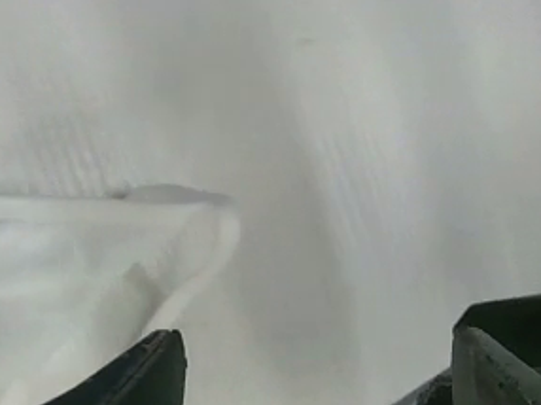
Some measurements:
how far away is point x=131, y=173 from the camera in this shot
Give it in metres. Answer in JSON.
Answer: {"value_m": 0.28}
Depth-wise, which is further back, point x=53, y=328 or point x=207, y=53? Answer in JSON.
Answer: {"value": "point x=207, y=53"}
Which object lies further away from the lens, point x=379, y=175 or point x=70, y=123? Answer in JSON.
Answer: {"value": "point x=379, y=175"}
Which is nearer to us in this shot, point x=157, y=99 or point x=101, y=385? Answer in JSON.
Answer: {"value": "point x=101, y=385"}
